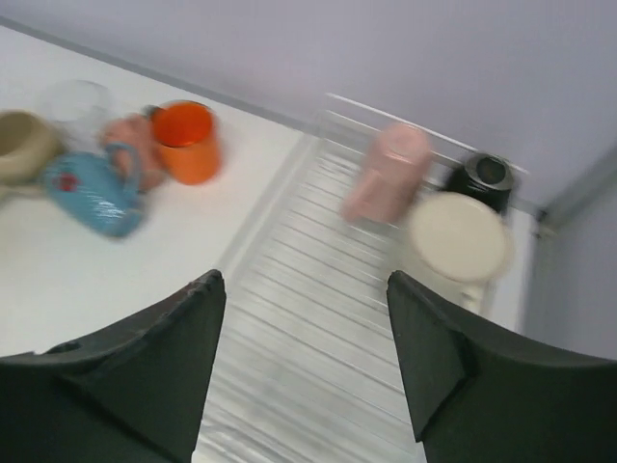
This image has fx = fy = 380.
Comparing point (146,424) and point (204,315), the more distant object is point (204,315).
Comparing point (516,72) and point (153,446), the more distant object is point (516,72).
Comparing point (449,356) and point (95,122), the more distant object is point (95,122).
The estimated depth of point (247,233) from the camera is 518 millimetres.
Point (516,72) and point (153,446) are 507 millimetres apart.
